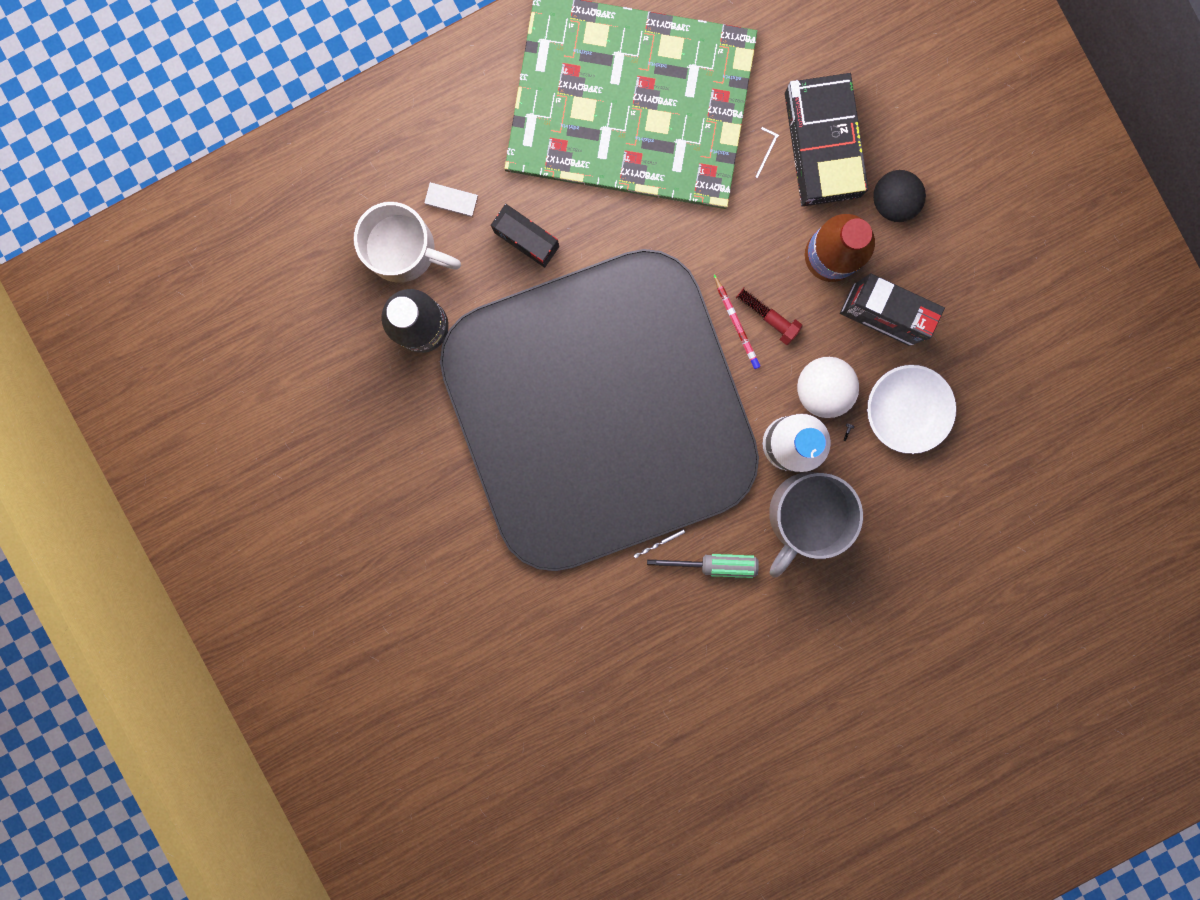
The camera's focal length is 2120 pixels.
What is the true 3D distance from the box at [826, 139] to the ball at [828, 387] (centimeters)? Leave out the unit. 26
Using depth, how far is point [465, 213] from the screwdriver at [718, 565] (centimeters)? Leave out the unit. 47
Find the distance between point [827, 143] and the camera. Use centimeters. Leave out the unit. 227
camera to the ball at [828, 387] distance pls
Use centimeters. Leave out the unit. 228
Camera-to-point [545, 493] range (centimeters)? Leave out the unit. 234
